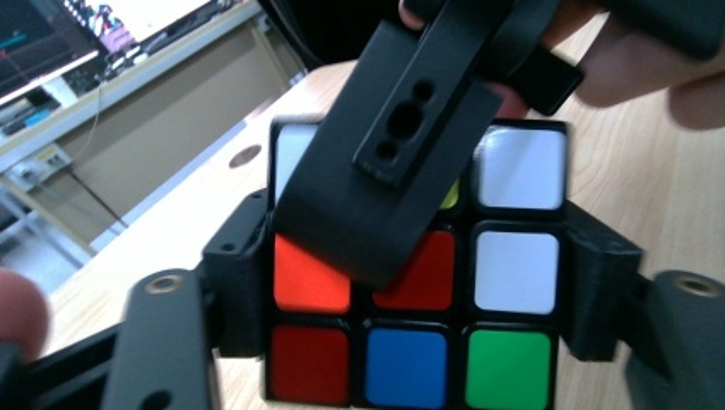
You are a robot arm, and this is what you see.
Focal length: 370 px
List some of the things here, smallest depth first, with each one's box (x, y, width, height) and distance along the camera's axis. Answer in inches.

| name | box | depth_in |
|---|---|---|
| white power strip | [5, 144, 67, 47] | 48.1 |
| computer monitor | [0, 0, 99, 106] | 58.9 |

